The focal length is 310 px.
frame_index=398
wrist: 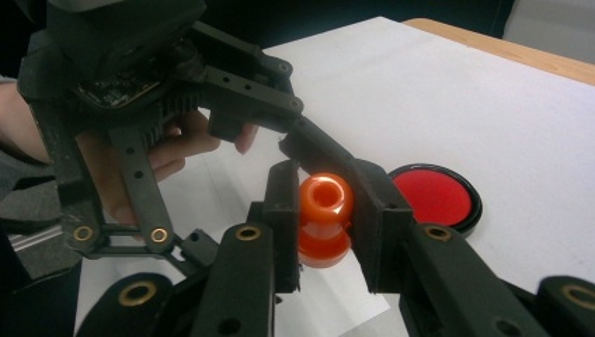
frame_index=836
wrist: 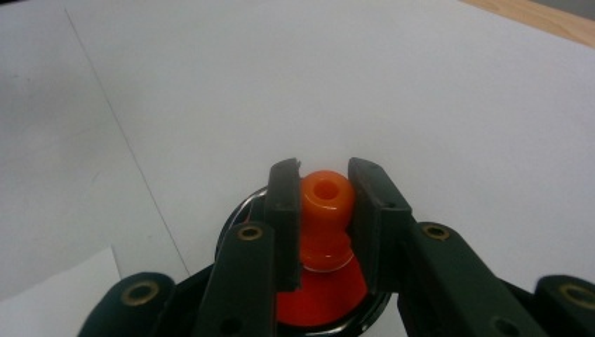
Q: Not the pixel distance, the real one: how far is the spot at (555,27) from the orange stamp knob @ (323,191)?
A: 32.0 centimetres
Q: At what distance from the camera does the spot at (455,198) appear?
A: 14.3 centimetres
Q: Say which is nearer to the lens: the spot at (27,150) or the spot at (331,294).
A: the spot at (331,294)
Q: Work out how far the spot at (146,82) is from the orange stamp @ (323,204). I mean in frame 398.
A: 8.2 centimetres
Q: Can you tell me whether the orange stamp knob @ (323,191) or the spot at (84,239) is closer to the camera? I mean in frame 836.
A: the orange stamp knob @ (323,191)
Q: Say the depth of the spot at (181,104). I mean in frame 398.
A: 13.5 centimetres
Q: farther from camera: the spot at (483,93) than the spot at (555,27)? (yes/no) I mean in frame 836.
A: no
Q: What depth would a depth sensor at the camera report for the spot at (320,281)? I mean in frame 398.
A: 19.1 centimetres
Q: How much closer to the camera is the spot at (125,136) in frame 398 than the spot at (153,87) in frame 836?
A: 9.8 centimetres
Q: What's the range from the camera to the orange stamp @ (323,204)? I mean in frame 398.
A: 9.2 centimetres
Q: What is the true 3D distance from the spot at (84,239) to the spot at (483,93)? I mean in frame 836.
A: 23.4 centimetres
